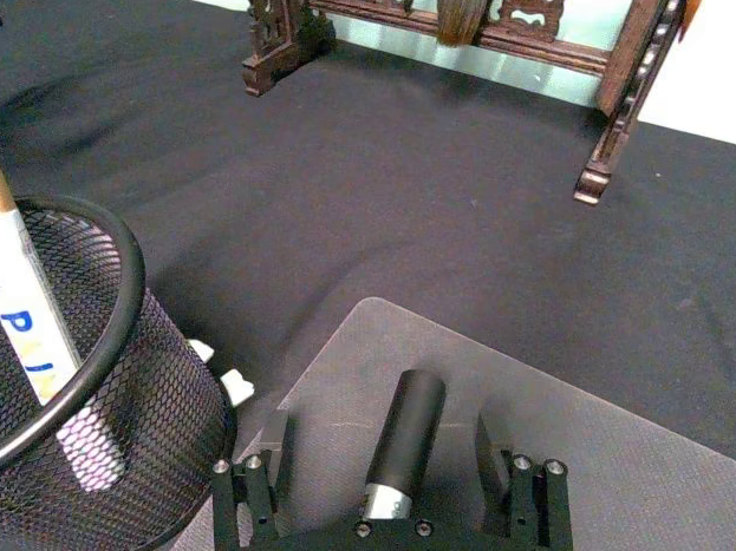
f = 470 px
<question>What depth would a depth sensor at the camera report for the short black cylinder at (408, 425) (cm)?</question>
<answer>about 16.6 centimetres</answer>
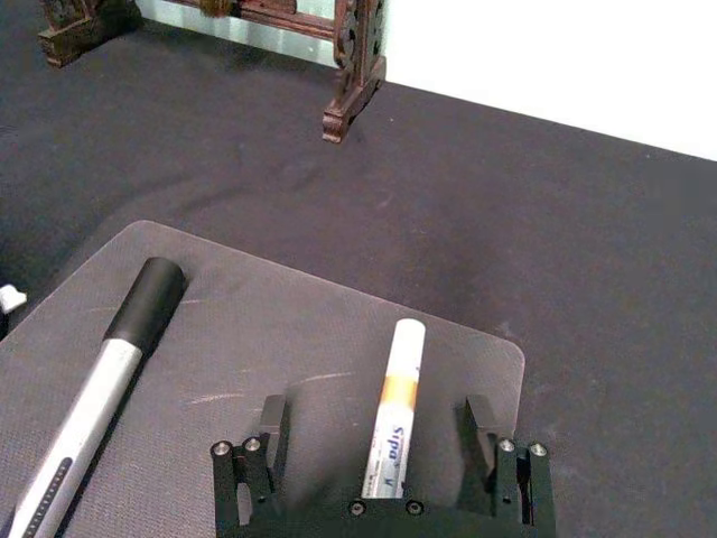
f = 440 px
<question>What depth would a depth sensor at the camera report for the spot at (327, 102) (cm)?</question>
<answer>about 34.5 centimetres</answer>
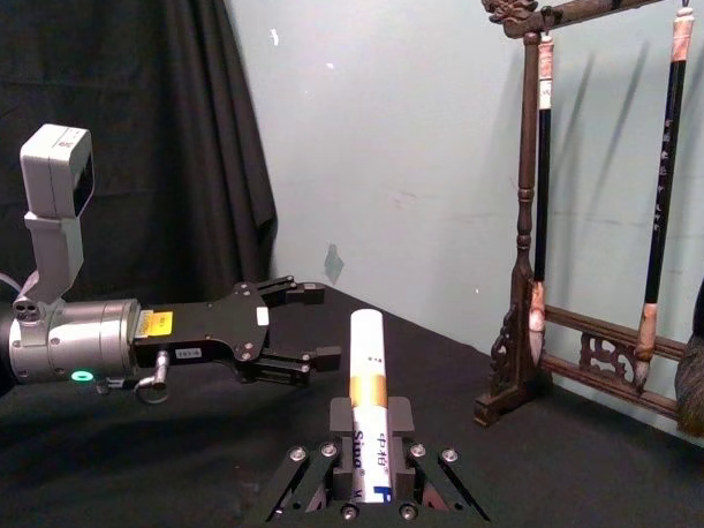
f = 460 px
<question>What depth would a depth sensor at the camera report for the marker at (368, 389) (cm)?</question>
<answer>about 15.9 centimetres</answer>
